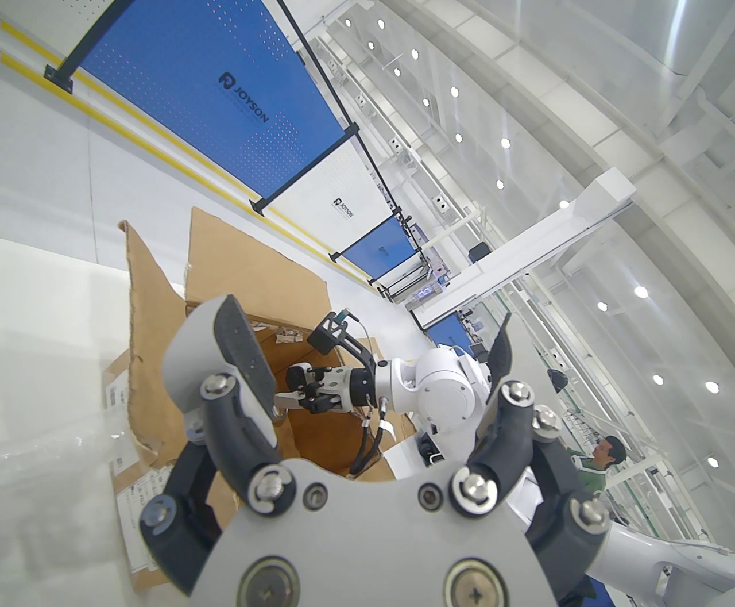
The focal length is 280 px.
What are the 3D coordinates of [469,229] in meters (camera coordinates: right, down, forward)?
(2.380, -1.852, 6.727)

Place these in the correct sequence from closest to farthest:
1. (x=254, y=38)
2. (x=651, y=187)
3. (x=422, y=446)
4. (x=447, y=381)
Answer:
(x=447, y=381) → (x=254, y=38) → (x=422, y=446) → (x=651, y=187)

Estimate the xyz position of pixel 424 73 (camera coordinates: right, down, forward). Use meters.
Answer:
(1.277, -5.869, 6.711)

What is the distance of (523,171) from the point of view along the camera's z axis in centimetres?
597.7

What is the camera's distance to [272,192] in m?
2.515

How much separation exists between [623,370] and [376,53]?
10037 mm

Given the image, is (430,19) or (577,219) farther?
(430,19)

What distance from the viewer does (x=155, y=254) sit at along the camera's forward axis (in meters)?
1.276

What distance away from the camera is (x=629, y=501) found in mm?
5120

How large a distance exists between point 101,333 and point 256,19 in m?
1.955

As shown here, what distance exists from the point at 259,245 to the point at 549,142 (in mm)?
7126

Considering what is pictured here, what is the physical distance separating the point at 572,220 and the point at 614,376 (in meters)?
3.751

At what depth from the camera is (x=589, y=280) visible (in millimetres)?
6117

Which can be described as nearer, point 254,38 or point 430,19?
point 254,38

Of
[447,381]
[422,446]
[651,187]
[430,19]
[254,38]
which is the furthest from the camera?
[430,19]

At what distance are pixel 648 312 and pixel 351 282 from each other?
5.778 metres

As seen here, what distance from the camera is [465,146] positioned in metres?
6.981

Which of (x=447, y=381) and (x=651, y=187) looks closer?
(x=447, y=381)

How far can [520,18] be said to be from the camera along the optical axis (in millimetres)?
4881

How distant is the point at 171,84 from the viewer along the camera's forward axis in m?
1.493

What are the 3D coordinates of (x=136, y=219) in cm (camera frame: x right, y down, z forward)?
(-115.8, -41.5, 127.9)

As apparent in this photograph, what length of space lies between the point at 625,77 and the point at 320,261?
5833mm

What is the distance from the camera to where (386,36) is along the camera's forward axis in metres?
6.833
